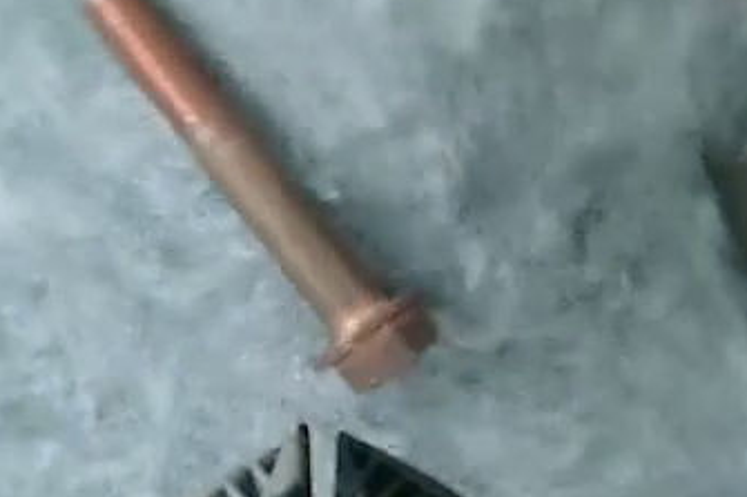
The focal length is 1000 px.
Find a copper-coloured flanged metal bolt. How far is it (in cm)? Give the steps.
Position in the image: (253, 179)
Edges: (85, 6), (407, 369)
Apparent size = sqrt((407 - 85)**2 + (369 - 6)**2) = 485 px
Real size ~ 7.3 cm
Depth = focal length * real size / apparent size = 1000 * 7.3 / 485 = 15.1 cm
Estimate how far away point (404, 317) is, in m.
0.15
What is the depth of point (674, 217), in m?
0.15
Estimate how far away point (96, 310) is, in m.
0.16
